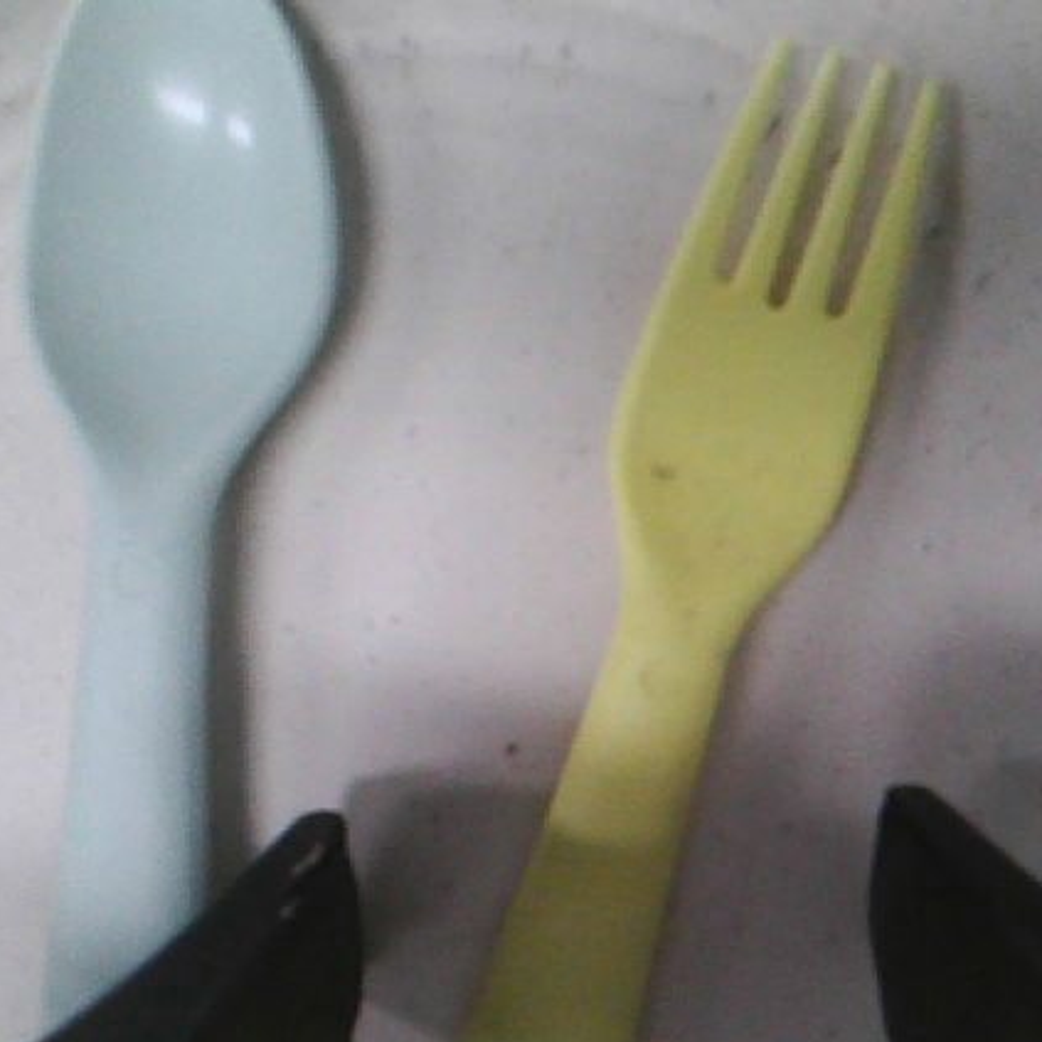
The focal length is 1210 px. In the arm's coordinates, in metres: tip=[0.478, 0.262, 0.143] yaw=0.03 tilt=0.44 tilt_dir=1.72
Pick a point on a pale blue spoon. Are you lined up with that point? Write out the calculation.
Pale blue spoon: pixel (181, 252)
Where the gripper would land: (635, 890)
Offset right in the image ~ -0.045 m
Offset up in the image ~ 0.065 m
Image right, in the arm's axes = (cos(yaw), sin(yaw)) = (cos(0.03), sin(0.03)) = (1.000, 0.030)
Image up, in the arm's axes = (-sin(yaw), cos(yaw)) = (-0.030, 1.000)
Move = offset right * image right + offset up * image up = -0.045 * (1.000, 0.030) + 0.065 * (-0.030, 1.000) = (-0.047, 0.064) m
Goal = tip + move = (0.478, 0.262) + (-0.047, 0.064) = (0.431, 0.326) m
Length of the move = sqrt((-0.047)**2 + 0.064**2) = 0.079 m
Lined up (within 0.02 m)? 0.079 >= 0.02, so no
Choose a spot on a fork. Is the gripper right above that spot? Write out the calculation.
Fork: pixel (755, 363)
Where the gripper would land: (635, 890)
Offset right in the image ~ 0.014 m
Offset up in the image ~ 0.053 m
Image right, in the arm's axes = (cos(yaw), sin(yaw)) = (cos(0.03), sin(0.03)) = (1.000, 0.030)
Image up, in the arm's axes = (-sin(yaw), cos(yaw)) = (-0.030, 1.000)
Move = offset right * image right + offset up * image up = 0.014 * (1.000, 0.030) + 0.053 * (-0.030, 1.000) = (0.012, 0.053) m
Goal = tip + move = (0.478, 0.262) + (0.012, 0.053) = (0.490, 0.315) m
Length of the move = sqrt(0.012**2 + 0.053**2) = 0.054 m
Lined up (within 0.02 m)? 0.054 >= 0.02, so no
